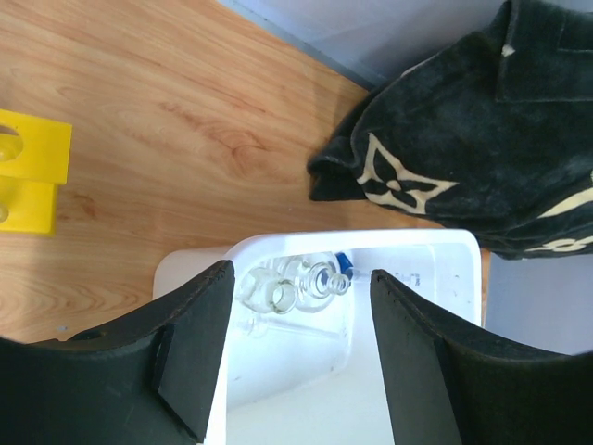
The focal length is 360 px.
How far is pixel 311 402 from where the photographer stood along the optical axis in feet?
1.464

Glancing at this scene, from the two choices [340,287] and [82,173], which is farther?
[340,287]

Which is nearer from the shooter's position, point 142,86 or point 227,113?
point 142,86

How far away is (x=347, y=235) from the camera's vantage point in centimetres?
26.7

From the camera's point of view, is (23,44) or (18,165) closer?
(18,165)

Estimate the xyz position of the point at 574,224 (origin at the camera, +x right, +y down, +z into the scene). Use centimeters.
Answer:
(38.0, -0.1, 50.0)

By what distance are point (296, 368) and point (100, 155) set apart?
0.338 metres

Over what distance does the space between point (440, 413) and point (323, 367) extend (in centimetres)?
45.8

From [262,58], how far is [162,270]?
0.268 metres

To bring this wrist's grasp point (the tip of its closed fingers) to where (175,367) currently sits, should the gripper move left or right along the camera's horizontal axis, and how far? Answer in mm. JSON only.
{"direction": "left", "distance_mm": 29}

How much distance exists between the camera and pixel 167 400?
7.9 centimetres

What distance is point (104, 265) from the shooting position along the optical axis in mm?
326

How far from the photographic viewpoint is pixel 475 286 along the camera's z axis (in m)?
0.402

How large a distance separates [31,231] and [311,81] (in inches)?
14.01

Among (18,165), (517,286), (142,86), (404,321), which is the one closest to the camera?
(404,321)

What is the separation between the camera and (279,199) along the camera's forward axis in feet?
1.471

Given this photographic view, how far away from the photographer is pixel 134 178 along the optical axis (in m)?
0.340

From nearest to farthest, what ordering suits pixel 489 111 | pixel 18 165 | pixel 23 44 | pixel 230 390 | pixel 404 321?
pixel 404 321 < pixel 18 165 < pixel 23 44 < pixel 489 111 < pixel 230 390

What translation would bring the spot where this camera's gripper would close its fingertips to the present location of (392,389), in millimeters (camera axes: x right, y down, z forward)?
(28, 31, -42)

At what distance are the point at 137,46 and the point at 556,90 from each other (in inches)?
15.04

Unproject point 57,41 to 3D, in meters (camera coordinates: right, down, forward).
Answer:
(-0.204, -0.154, 0.298)

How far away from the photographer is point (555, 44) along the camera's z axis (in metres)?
0.297

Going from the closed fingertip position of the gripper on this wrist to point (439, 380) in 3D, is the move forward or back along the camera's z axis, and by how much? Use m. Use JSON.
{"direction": "back", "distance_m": 0.078}

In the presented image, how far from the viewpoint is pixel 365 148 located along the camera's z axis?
0.483 m

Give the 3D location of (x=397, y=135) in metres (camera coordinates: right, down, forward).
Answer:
(0.119, -0.112, 0.449)

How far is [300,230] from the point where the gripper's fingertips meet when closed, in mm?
328

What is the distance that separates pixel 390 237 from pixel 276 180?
7.47 inches
